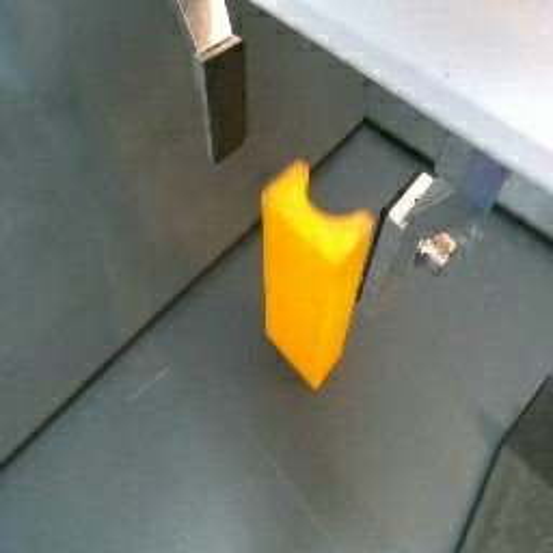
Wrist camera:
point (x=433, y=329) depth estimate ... 24.4 cm
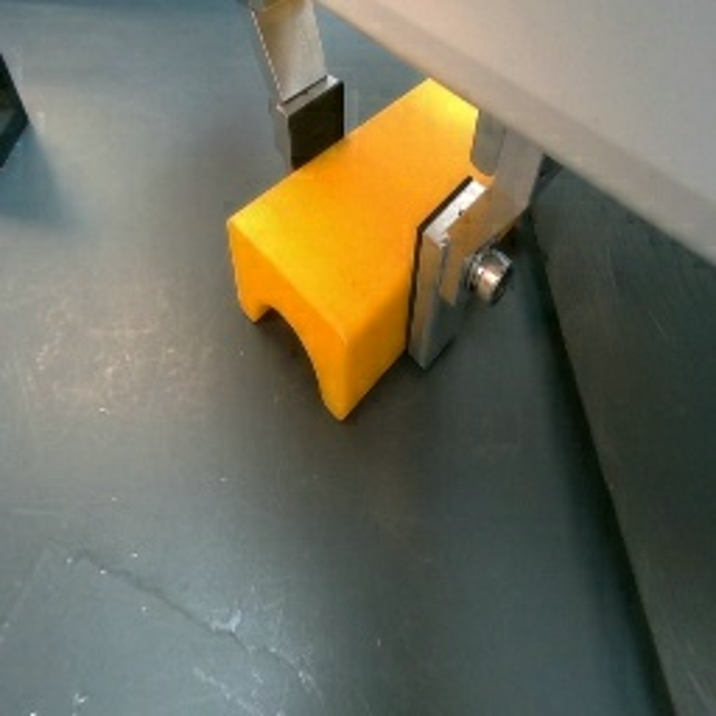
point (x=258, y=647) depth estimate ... 9.9 cm
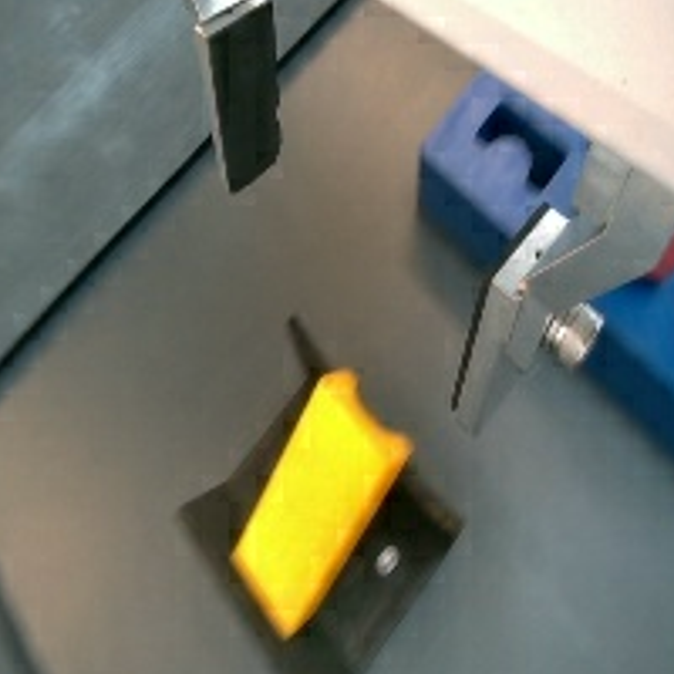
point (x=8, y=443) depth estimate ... 36.0 cm
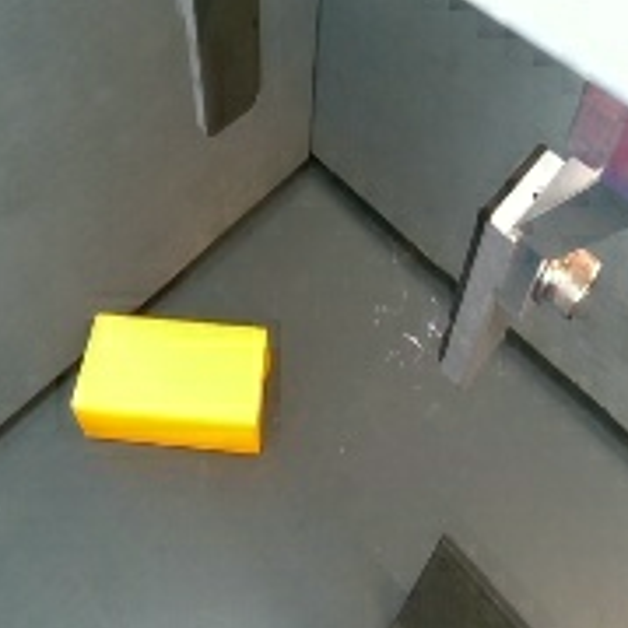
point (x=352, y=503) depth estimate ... 29.5 cm
